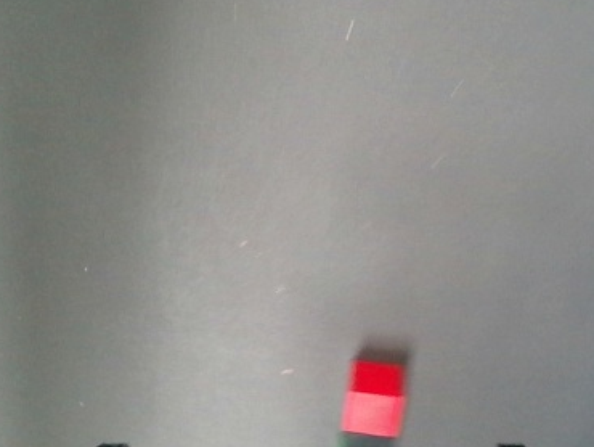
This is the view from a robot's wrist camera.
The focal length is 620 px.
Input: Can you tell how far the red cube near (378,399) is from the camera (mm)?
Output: 390
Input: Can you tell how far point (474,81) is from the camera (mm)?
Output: 350
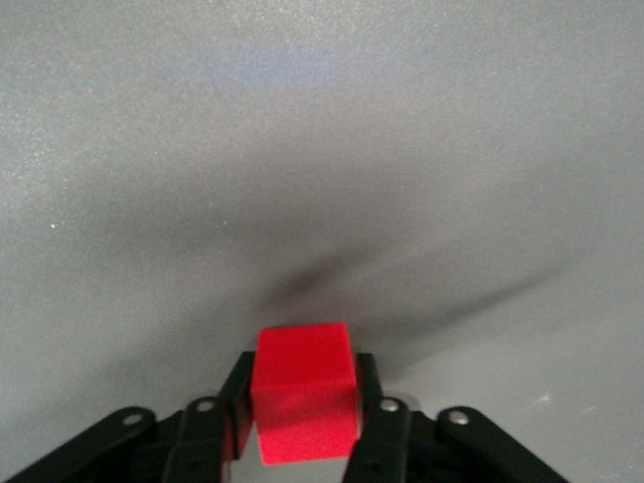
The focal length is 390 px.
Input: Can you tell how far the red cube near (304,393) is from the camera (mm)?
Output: 129
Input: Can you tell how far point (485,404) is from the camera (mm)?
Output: 176
